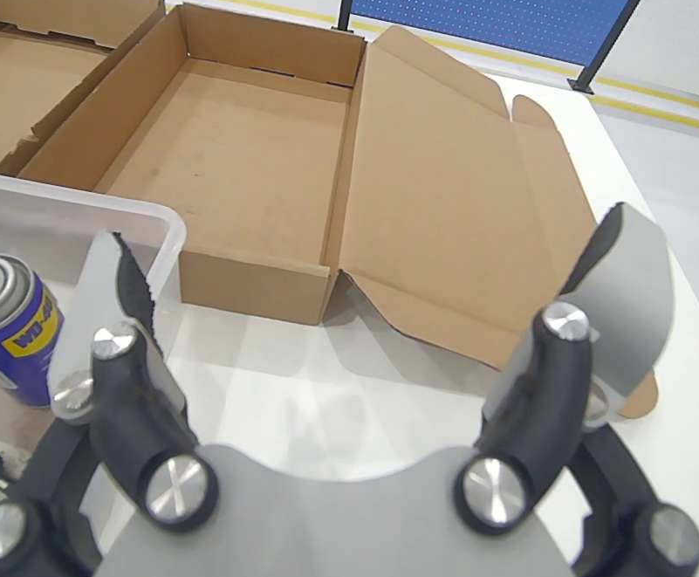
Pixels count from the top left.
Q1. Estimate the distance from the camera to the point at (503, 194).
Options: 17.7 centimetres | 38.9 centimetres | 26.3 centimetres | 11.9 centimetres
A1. 38.9 centimetres

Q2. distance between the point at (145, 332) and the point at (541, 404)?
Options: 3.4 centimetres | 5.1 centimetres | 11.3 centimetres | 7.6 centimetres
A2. 7.6 centimetres

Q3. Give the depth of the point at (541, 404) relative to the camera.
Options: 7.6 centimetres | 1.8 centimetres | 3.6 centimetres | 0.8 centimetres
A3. 7.6 centimetres

